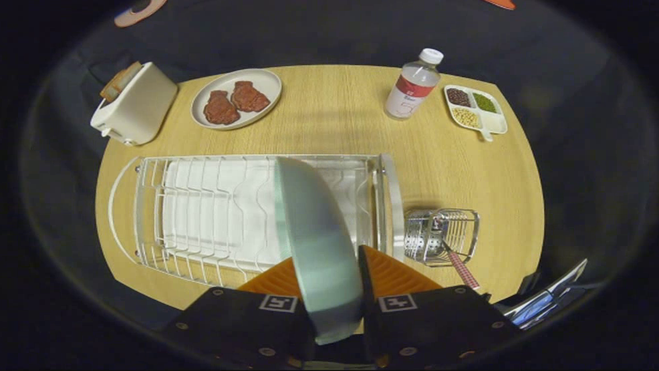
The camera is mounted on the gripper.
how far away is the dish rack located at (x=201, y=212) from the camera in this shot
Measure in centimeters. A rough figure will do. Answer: 35 cm
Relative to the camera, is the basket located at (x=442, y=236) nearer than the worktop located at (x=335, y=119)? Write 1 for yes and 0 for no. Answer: 1
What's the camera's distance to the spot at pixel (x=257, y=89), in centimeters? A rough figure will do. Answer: 42 cm
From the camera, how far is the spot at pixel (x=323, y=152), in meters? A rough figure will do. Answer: 0.38 m
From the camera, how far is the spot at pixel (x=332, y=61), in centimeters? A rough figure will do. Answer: 48 cm
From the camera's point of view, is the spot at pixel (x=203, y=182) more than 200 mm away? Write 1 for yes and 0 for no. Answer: 1
